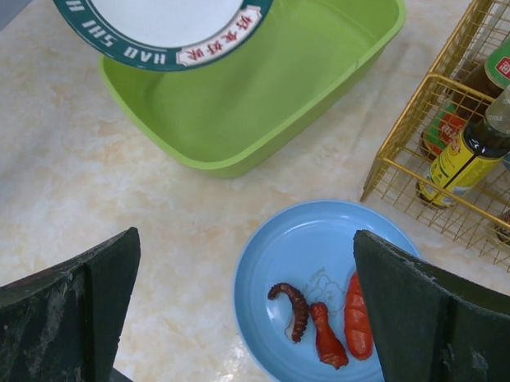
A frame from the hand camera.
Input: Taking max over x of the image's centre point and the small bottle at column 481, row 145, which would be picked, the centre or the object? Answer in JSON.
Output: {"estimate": "the object"}
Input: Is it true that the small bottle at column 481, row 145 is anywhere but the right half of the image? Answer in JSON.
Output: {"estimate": "no"}
